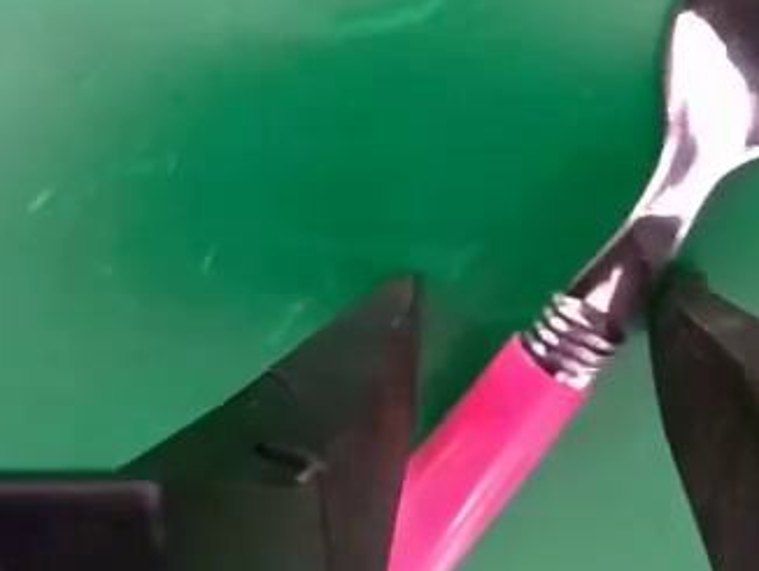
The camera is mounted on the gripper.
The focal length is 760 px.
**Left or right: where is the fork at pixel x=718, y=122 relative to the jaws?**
Right!

